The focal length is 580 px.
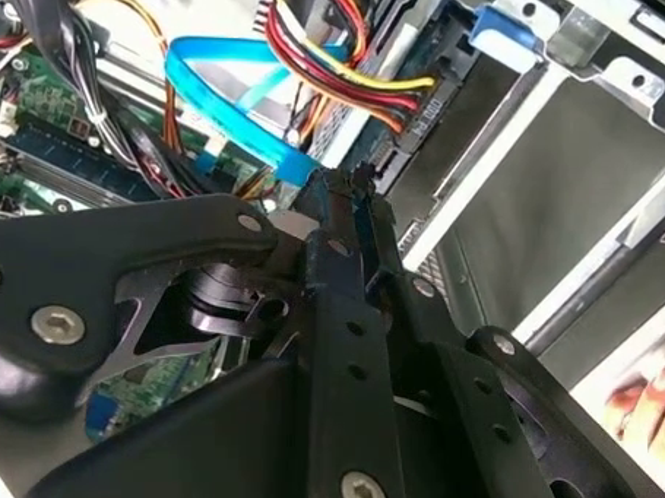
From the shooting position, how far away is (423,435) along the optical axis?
8.7cm

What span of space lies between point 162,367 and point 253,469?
360 mm

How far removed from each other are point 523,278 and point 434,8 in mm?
125

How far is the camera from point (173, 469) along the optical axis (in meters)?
0.06

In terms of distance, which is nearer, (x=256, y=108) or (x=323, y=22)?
(x=323, y=22)

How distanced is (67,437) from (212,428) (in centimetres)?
1.7

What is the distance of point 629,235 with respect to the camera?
16.8 centimetres

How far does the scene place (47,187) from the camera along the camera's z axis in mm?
319

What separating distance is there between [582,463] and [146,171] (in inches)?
8.74

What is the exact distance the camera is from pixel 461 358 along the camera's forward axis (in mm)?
100

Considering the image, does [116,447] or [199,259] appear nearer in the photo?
[116,447]

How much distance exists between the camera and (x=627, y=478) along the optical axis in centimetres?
9.5

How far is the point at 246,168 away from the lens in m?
0.31

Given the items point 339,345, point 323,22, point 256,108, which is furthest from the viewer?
point 256,108

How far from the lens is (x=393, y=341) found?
0.12 meters

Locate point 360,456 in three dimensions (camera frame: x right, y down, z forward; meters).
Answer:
(0.003, 0.024, 0.068)

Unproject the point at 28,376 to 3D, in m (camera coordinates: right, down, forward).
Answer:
(-0.034, 0.014, 0.062)
